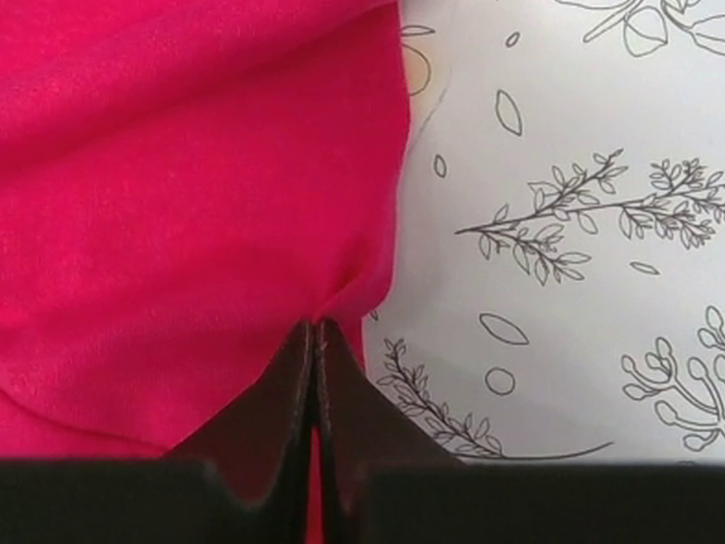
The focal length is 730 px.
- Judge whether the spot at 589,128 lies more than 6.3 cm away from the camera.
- Yes
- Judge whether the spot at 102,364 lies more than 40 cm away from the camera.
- No
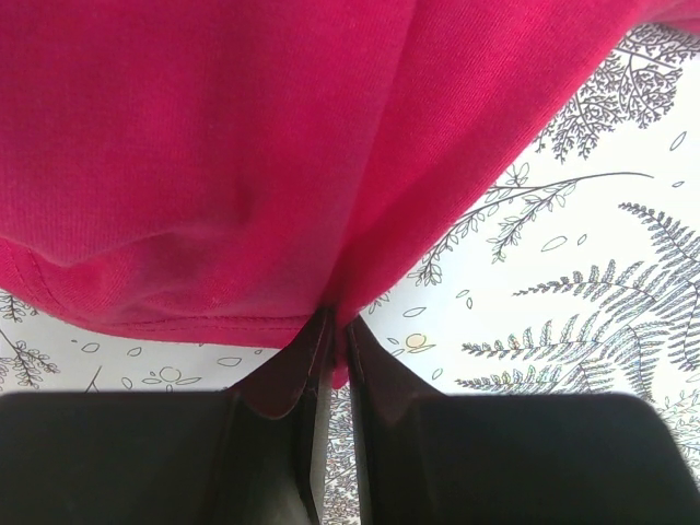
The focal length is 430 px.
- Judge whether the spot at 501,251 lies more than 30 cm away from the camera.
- No
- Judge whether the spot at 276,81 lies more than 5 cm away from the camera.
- Yes
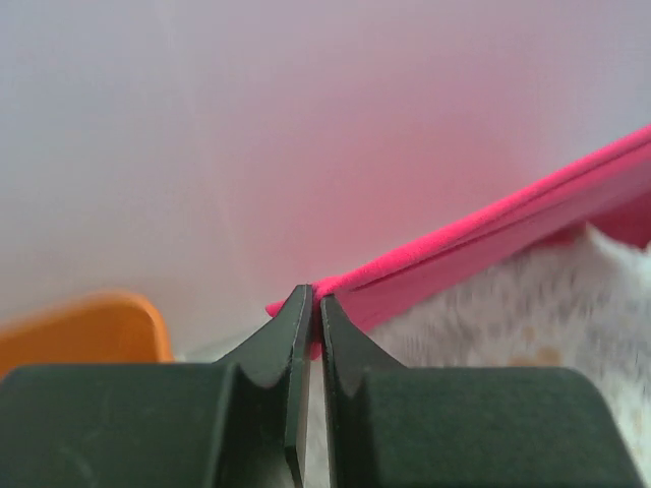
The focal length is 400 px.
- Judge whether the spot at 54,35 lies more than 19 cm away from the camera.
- Yes
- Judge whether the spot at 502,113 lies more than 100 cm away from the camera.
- No
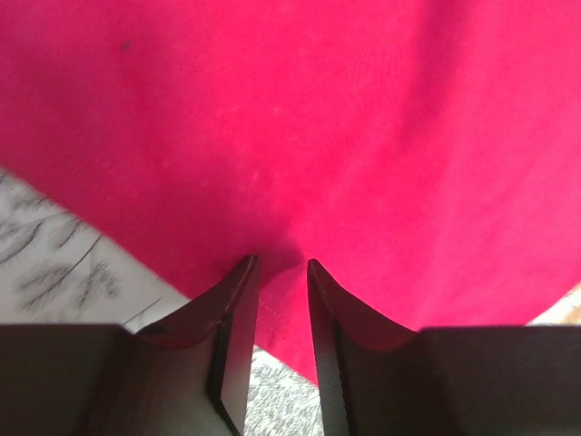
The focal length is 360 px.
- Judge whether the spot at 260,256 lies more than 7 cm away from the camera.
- Yes
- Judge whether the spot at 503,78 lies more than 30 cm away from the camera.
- No
